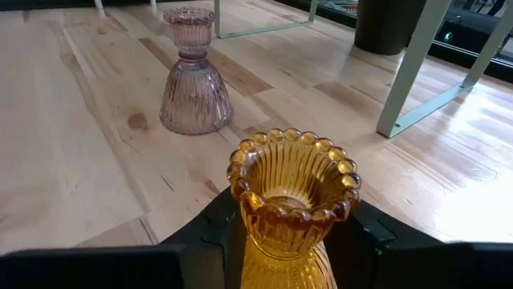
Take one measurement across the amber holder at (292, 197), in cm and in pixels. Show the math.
Real span: about 3.3 cm
Edges: (238, 208), (352, 208)
Apparent span = 352 - 238 = 114 px
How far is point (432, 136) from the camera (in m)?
0.256
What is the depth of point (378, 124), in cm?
24.9
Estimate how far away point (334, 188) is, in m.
0.084
